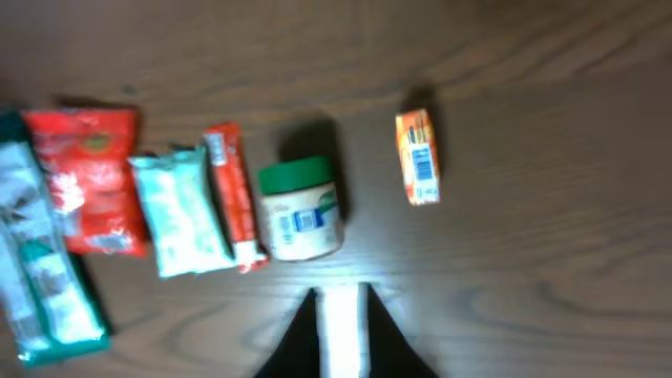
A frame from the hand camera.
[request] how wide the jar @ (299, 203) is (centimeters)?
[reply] 6 cm
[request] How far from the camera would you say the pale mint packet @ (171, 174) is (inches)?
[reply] 14 in
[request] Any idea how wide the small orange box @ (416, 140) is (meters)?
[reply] 0.03 m
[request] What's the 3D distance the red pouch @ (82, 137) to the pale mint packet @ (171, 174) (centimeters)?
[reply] 11 cm
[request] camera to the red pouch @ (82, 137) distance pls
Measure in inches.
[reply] 14 in
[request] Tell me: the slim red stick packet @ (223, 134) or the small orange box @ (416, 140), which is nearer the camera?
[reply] The small orange box
